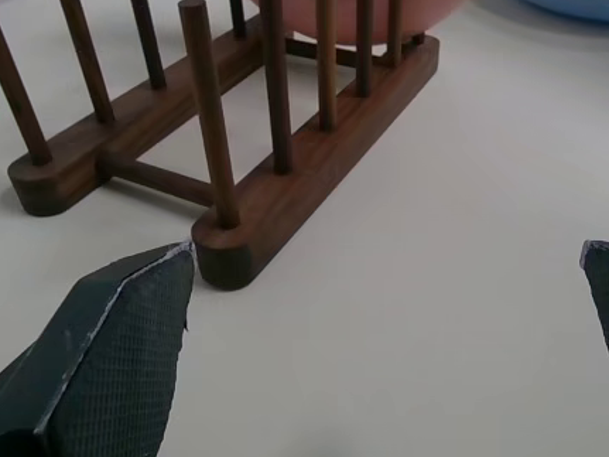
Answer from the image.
### What's the camera's distance to the spot at pixel <406, 364>? Reply in plain English.
The spot at pixel <406, 364> sits 18 centimeters from the camera.

### What depth would a depth sensor at the camera report for the spot at pixel <125, 187>? Reply in plain English.
The depth of the spot at pixel <125, 187> is 26 centimeters.

### Give me the range from the camera to the spot at pixel <389, 282>. Reply in plain English.
From the lens, the spot at pixel <389, 282> is about 20 centimeters away.

